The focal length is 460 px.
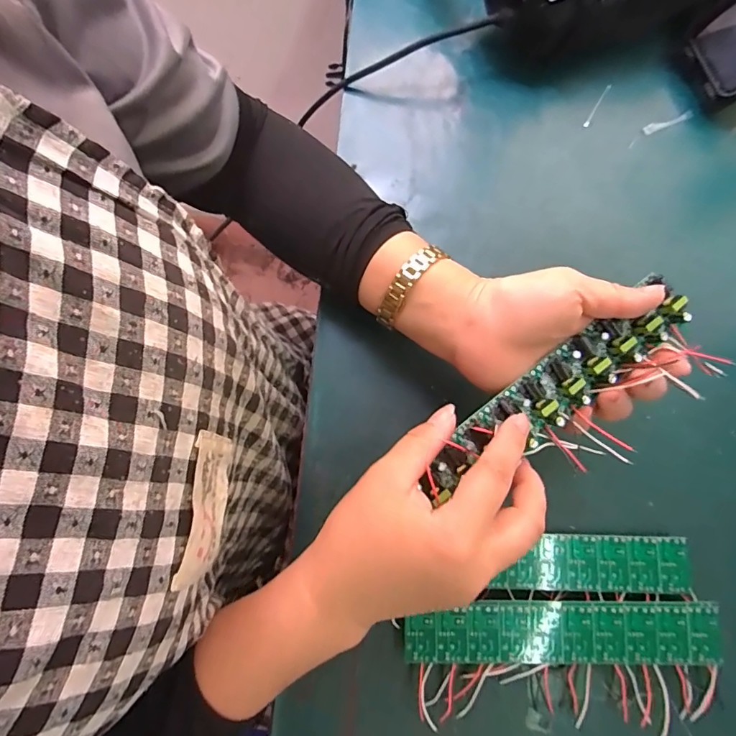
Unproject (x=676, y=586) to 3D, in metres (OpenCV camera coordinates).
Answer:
(0.205, 0.145, 0.304)

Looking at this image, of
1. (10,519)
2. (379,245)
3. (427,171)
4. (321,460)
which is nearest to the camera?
(10,519)

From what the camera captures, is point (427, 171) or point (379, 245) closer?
point (379, 245)

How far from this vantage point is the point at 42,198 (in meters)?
0.15

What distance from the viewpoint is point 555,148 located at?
1.246ft

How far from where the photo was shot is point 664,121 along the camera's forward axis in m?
0.38

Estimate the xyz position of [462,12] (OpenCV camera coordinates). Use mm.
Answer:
(83, -312, 403)

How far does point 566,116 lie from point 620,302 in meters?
0.22

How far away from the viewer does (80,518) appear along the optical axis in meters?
0.14

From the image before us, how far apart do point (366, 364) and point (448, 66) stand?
0.27m

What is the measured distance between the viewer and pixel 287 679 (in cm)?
24.2

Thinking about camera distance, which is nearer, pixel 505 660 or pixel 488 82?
pixel 505 660

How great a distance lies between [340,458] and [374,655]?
0.13 meters

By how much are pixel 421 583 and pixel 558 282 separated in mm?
175

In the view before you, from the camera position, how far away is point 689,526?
32.1cm

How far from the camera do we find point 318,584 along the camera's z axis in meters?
0.23

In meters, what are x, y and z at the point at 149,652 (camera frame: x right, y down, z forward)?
(-0.078, 0.102, 0.164)

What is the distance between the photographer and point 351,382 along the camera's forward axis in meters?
0.35

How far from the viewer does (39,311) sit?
0.14 meters

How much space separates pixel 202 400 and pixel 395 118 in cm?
31.8

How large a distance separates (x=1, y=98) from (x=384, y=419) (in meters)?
0.27

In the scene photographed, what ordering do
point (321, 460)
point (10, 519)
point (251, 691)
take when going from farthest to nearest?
point (321, 460)
point (251, 691)
point (10, 519)

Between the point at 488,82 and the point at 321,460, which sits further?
the point at 488,82
